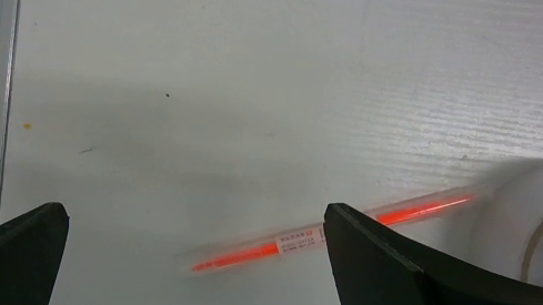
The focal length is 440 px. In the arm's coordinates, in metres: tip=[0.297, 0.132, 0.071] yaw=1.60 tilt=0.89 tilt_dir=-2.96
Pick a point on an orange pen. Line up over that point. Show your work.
Orange pen: pixel (290, 242)
Spot straight below the gripper: (227, 195)
Offset right in the image ≈ 0.031 m
Offset up in the image ≈ -0.023 m
Image right, in the arm's axes = (cos(yaw), sin(yaw)) = (cos(1.60), sin(1.60)) = (-0.029, 1.000)
Image up, in the arm's axes = (-sin(yaw), cos(yaw)) = (-1.000, -0.029)
Move = offset right × image right + offset up × image up = 0.031 × (-0.029, 1.000) + (-0.023) × (-1.000, -0.029) = (0.022, 0.032) m
New position = tip + move = (0.297, 0.132) + (0.022, 0.032) = (0.319, 0.164) m
Distance to move = √(0.022² + 0.032²) = 0.039 m
Already lined up (within 0.02 m)? 0.039 ≥ 0.02, so no
